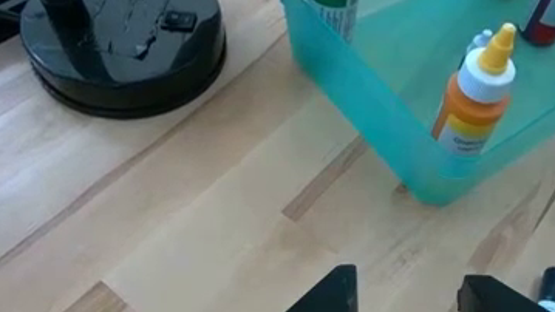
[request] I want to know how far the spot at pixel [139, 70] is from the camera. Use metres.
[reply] ~0.336m
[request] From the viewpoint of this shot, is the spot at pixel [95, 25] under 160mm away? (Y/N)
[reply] N
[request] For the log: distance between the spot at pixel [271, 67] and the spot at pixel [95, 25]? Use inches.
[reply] ~4.5in
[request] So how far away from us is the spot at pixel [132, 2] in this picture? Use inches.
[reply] ~14.5in
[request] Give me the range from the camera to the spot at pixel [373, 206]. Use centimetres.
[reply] ~31.0cm
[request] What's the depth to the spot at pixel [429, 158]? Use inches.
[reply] ~10.7in
